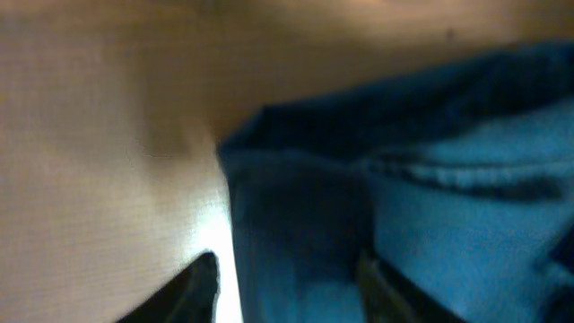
Please estimate how far the blue fabric at (411, 166) lies ahead of the gripper tips along its pointing axis. Round it. Answer: approximately 6 cm
How big is the sideways gap from the hand to the blue fabric at (411, 166), and which way? Round it. Answer: 6 cm right
